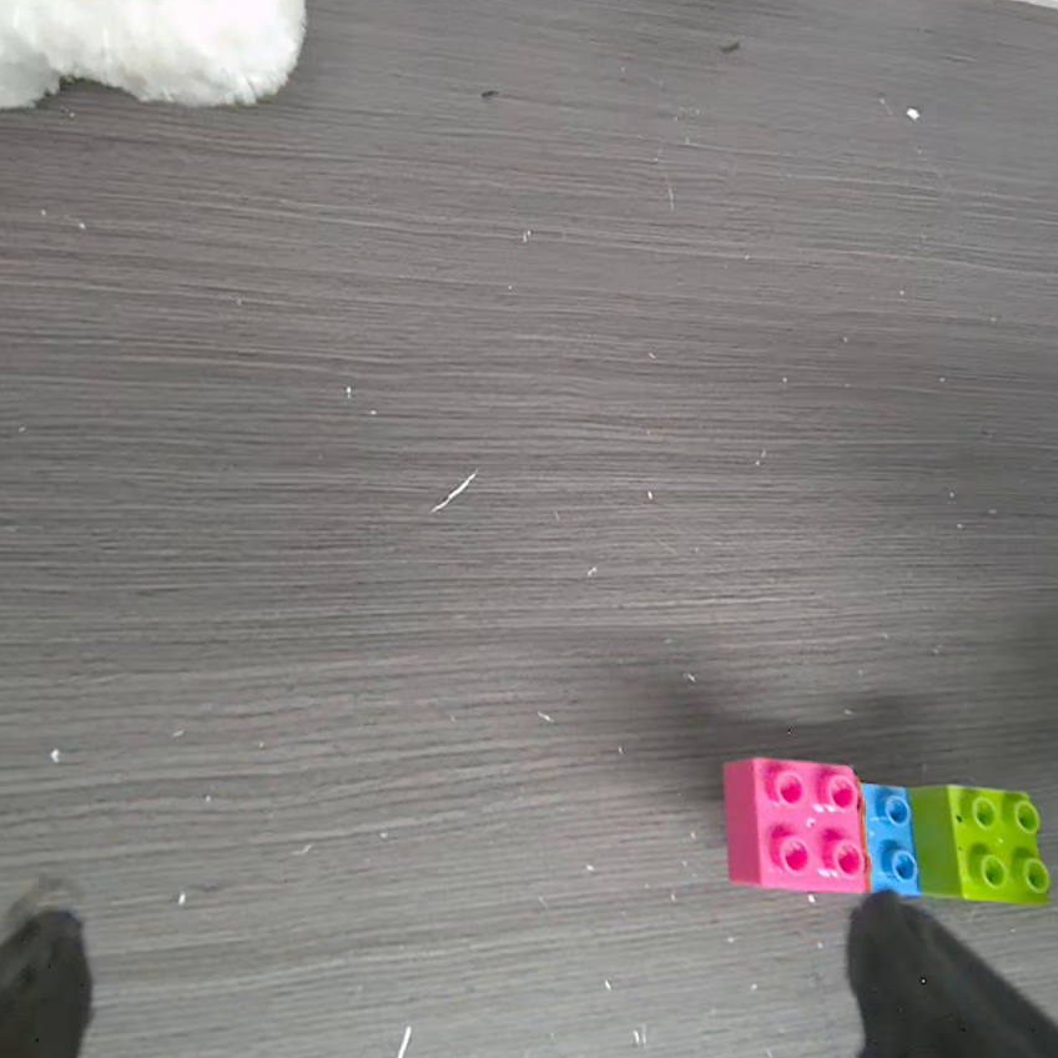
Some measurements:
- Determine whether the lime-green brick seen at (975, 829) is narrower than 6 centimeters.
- yes
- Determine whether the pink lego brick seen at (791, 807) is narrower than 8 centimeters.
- yes
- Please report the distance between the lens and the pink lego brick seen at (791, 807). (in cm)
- 25.1 centimeters from the camera.
